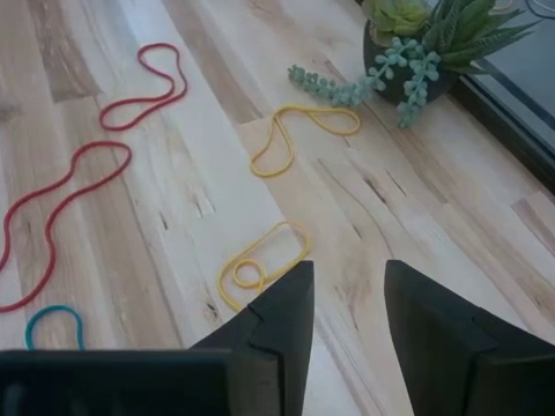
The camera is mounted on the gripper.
Query: If this image were rotated 180 degrees, which side of the yellow strip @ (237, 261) would the gripper be on, left or right?
(A) right (B) left
Result: B
Query: From the camera's view, if the gripper moved a little leftward, would the space between it and the yellow strip get larger or smaller?
(A) smaller (B) larger
Result: A
